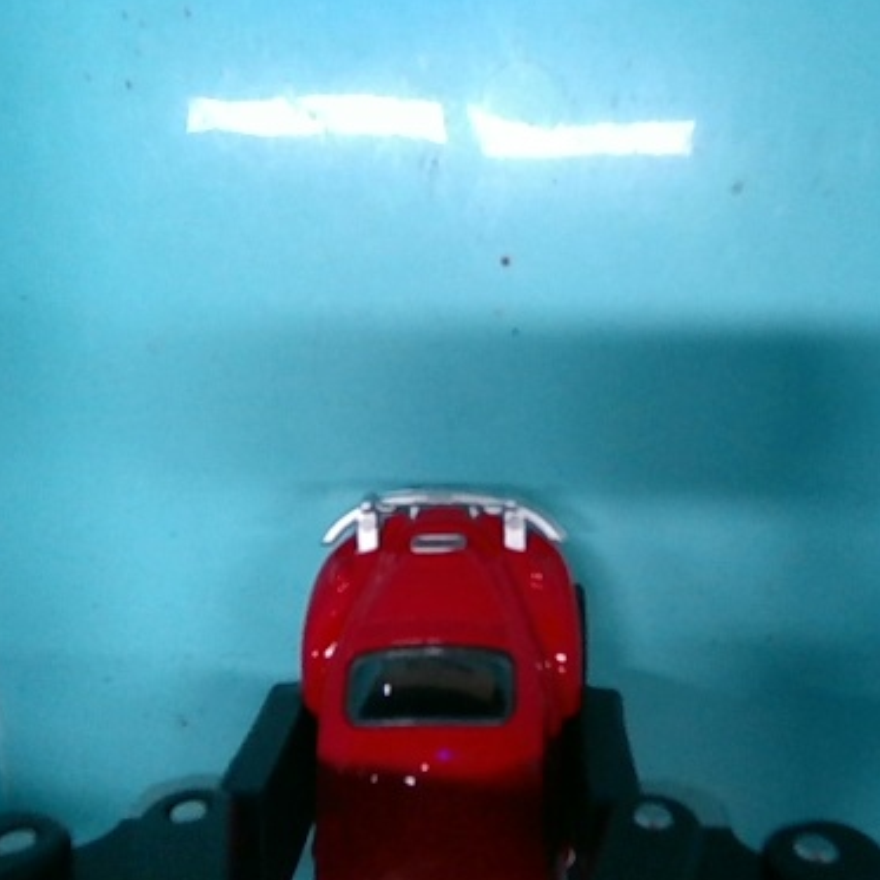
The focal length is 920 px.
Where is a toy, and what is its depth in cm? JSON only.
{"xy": [442, 654], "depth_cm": 12.8}
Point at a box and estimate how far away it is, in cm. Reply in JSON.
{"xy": [532, 265], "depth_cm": 15.8}
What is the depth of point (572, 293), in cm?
15.8
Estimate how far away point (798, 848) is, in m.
0.107
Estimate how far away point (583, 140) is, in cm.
15.4
